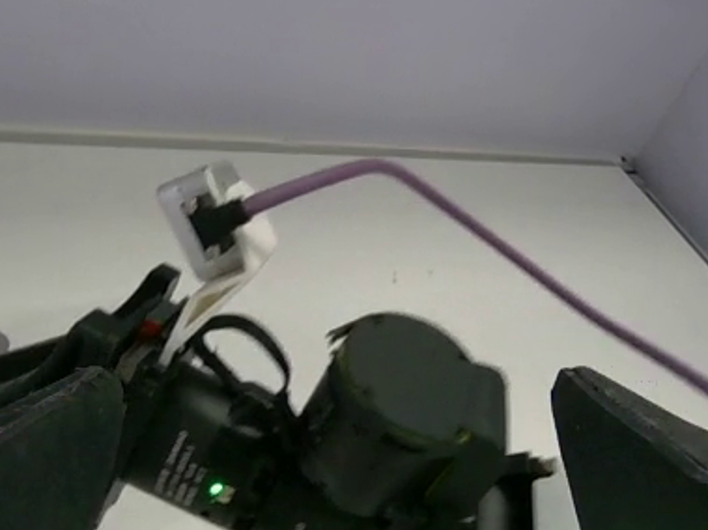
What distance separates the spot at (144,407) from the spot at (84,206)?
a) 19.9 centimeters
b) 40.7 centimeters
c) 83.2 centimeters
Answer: b
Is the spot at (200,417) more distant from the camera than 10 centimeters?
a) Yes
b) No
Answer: a
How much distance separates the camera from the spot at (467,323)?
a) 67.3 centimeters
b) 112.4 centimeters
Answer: a
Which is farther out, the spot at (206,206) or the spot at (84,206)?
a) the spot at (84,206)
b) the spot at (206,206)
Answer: a
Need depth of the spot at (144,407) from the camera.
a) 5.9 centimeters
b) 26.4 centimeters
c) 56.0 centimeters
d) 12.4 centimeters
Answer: b
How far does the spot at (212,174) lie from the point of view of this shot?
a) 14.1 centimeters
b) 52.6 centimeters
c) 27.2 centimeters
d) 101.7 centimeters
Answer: c
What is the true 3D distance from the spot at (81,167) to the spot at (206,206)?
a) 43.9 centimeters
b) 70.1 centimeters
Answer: a
